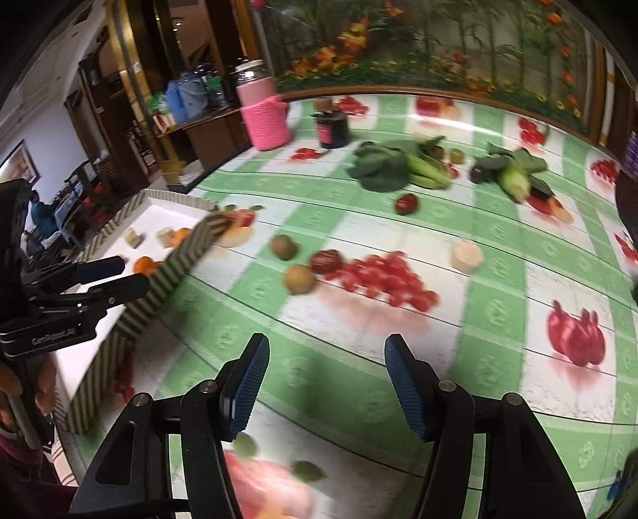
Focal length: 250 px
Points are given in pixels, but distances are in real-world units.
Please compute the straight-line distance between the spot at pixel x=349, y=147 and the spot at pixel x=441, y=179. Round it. about 19 centimetres
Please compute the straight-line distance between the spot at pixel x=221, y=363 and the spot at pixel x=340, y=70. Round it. about 130 centimetres
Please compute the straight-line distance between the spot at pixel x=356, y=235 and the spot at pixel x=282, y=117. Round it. about 32 centimetres
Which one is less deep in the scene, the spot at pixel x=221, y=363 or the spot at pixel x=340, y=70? the spot at pixel x=221, y=363
